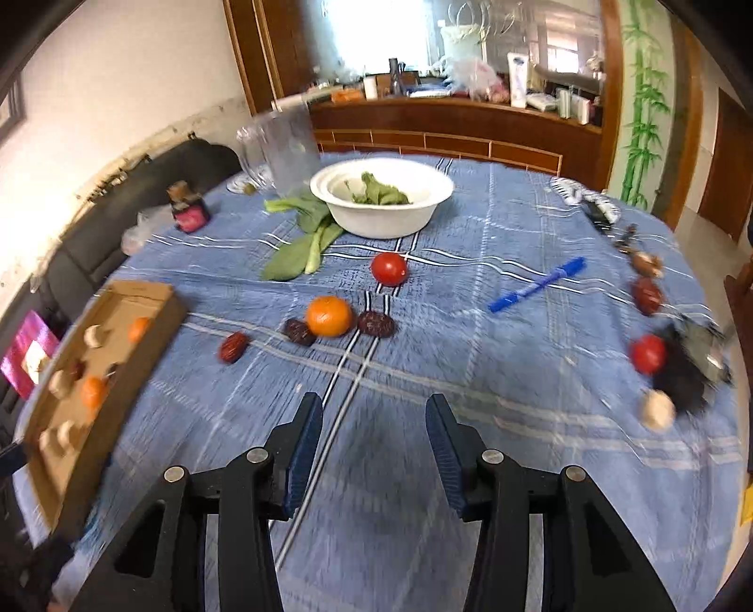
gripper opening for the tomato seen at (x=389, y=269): 3.2 centimetres
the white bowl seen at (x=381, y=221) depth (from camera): 26.4 centimetres
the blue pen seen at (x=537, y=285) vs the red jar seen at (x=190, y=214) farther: the red jar
